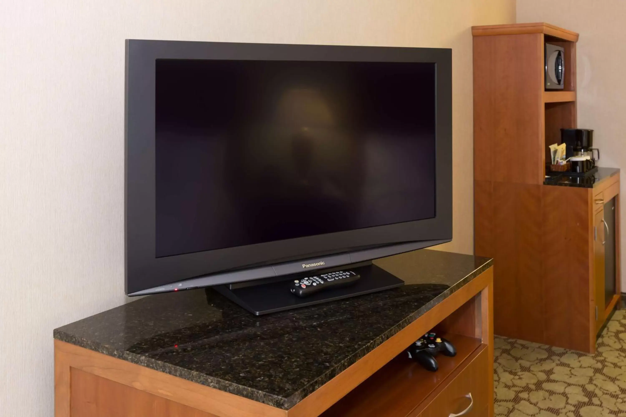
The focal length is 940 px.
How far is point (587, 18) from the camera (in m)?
5.09
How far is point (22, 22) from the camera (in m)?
2.42
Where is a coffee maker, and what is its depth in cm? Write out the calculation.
Pixel: (580, 150)
Edge pixels: (573, 129), (588, 173)
Span in the image = √((588 - 573)² + (173 - 129)²) = 46 px
True span ≈ 23.9 cm
Distance from the camera = focal length × true span / span in the image = 940 × 23.9 / 46 = 488.4 cm
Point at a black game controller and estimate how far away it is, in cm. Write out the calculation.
Pixel: (430, 351)
Edge pixels: (409, 355), (454, 346)
Span in the image = √((454 - 409)² + (355 - 346)²) = 46 px
True span ≈ 14.7 cm
Distance from the camera = focal length × true span / span in the image = 940 × 14.7 / 46 = 300.4 cm
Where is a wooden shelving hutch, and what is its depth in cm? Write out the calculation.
Pixel: (522, 198)
Edge pixels: (507, 25), (557, 346)
Span in the image = √((557 - 507)² + (346 - 25)²) = 325 px
True span ≈ 153.3 cm
Distance from the camera = focal length × true span / span in the image = 940 × 153.3 / 325 = 443.4 cm
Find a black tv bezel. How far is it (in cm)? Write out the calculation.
Pixel: (260, 252)
Edge pixels: (124, 179), (450, 139)
Span in the image = √((450 - 124)² + (179 - 139)²) = 328 px
True span ≈ 90.2 cm
Distance from the camera = focal length × true span / span in the image = 940 × 90.2 / 328 = 258.5 cm
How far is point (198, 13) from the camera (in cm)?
288.1
